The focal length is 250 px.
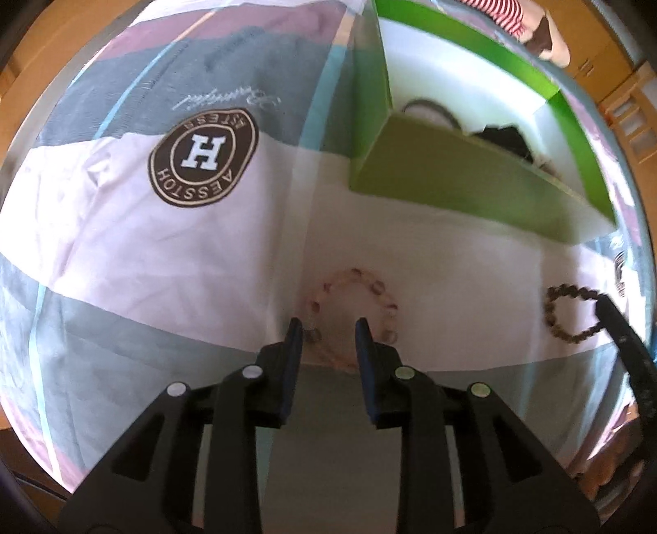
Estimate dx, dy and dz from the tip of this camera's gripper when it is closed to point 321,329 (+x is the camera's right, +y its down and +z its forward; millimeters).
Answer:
(-3, 2, 3)

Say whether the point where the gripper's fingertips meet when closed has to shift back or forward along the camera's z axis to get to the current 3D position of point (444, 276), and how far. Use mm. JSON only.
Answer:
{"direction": "forward", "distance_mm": 21}

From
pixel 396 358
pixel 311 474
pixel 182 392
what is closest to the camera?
pixel 182 392

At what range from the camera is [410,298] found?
0.474 feet

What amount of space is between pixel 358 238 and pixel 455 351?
9.7 cm

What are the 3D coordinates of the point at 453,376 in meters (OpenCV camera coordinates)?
(0.082, 0.075, 0.139)

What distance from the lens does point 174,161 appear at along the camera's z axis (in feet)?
0.46

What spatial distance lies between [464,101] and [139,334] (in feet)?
1.13

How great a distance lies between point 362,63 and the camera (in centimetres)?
14.5

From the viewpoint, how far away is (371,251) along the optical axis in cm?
14.7

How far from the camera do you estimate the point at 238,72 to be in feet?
0.53

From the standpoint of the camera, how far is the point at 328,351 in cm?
13.1

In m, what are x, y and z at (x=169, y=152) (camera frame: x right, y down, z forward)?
(-0.111, -0.076, 0.139)

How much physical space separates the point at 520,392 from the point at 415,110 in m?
0.26

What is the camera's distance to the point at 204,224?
134 mm

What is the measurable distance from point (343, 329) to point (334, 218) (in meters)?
0.06

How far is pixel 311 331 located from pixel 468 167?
0.12m

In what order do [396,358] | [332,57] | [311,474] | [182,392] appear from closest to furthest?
[182,392]
[396,358]
[311,474]
[332,57]

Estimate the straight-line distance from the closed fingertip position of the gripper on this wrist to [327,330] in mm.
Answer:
4

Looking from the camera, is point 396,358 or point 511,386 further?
point 511,386

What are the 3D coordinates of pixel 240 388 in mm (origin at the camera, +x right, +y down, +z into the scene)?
(-27, 40, 68)

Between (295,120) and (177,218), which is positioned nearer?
(177,218)

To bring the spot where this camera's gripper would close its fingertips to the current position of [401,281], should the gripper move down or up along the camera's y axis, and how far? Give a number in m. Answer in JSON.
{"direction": "up", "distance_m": 0.023}

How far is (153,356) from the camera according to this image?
0.11 metres

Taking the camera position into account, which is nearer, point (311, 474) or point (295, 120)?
point (311, 474)

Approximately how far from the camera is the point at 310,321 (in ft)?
0.44

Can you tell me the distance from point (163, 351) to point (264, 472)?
0.09 m
